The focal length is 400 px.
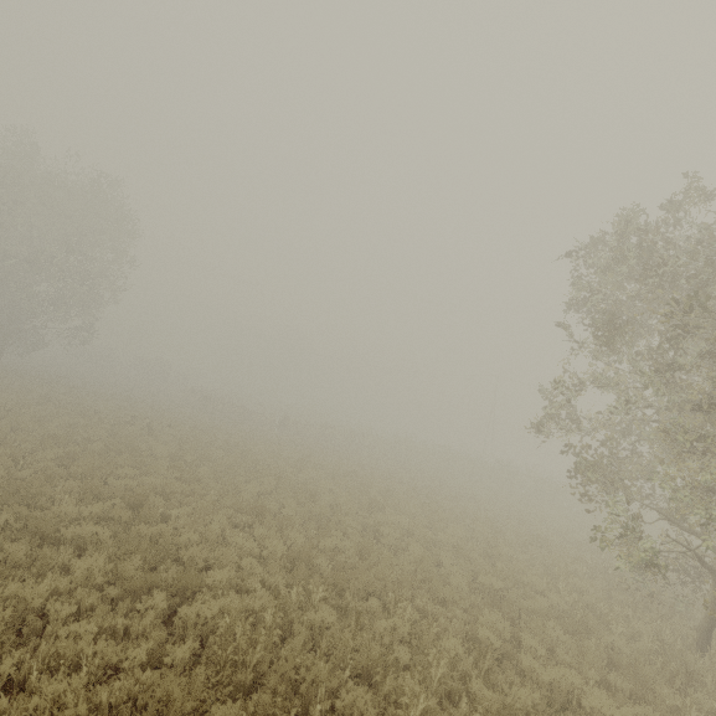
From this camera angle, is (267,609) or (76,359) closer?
(267,609)

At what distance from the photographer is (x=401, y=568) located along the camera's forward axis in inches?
427

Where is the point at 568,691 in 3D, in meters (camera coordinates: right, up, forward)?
(3.85, -6.11, 7.30)

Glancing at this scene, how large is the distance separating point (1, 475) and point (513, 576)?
14.9 meters

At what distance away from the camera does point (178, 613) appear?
6660mm

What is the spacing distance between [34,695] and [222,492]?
9435 millimetres

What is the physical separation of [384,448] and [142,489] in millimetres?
26213

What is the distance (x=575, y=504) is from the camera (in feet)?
100

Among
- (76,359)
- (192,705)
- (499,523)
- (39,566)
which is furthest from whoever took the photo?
(76,359)

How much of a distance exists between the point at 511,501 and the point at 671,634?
17.3 metres

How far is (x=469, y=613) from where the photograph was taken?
925 cm

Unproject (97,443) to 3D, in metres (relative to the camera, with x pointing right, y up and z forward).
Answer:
(-10.08, -3.34, 15.20)

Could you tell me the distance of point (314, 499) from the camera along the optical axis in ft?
51.3

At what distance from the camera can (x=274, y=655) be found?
641 cm

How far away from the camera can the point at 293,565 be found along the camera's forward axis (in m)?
9.83

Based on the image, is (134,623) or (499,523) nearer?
(134,623)

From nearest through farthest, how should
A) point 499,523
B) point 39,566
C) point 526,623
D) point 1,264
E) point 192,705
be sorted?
1. point 192,705
2. point 39,566
3. point 526,623
4. point 499,523
5. point 1,264

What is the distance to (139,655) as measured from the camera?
542 centimetres

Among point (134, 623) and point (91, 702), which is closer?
point (91, 702)

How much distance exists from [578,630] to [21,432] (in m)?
19.8

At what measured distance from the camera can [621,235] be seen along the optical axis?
1134cm

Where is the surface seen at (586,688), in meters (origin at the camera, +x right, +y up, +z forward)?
(4.08, -5.92, 7.16)

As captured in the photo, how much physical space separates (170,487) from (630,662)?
12.5 meters
